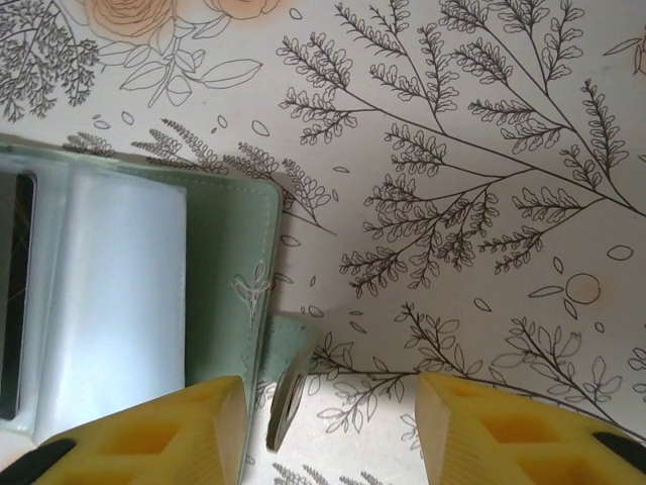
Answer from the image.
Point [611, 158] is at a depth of 10.8 centimetres.
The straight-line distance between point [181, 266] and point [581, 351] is 12.2 centimetres.
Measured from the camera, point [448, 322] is 11.8 centimetres away.
